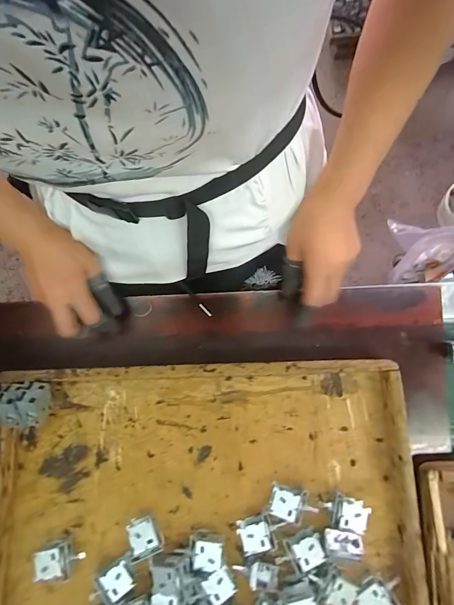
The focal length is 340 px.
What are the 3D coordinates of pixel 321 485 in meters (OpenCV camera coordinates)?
(0.115, 0.223, 0.411)

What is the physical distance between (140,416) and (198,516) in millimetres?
138

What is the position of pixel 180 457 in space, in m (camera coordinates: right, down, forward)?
(-0.058, 0.194, 0.418)

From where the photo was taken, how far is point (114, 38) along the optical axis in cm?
14.6

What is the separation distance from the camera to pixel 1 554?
38.7 cm

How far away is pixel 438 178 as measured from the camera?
115.6 centimetres

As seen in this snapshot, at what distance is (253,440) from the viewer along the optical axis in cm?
42.2

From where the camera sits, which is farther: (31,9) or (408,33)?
(408,33)

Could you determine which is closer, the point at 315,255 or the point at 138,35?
the point at 138,35

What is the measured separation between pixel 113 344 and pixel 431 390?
42.8 cm

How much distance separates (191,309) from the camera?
1.492ft

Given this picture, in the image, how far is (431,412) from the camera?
1.412 ft

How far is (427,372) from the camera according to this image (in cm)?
44.3

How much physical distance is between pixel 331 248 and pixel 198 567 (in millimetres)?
384

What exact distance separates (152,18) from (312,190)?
0.27 meters

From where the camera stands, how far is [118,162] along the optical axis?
222 millimetres

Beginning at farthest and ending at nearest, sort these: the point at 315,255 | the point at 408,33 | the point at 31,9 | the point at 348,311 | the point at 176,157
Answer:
the point at 348,311 → the point at 315,255 → the point at 408,33 → the point at 176,157 → the point at 31,9

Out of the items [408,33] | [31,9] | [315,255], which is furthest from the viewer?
[315,255]

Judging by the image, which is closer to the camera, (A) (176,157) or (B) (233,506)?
(A) (176,157)

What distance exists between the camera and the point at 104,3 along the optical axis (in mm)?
137

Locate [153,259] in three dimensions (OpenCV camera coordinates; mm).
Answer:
(-84, -50, 386)

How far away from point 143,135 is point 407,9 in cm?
23.6

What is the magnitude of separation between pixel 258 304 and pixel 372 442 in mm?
223
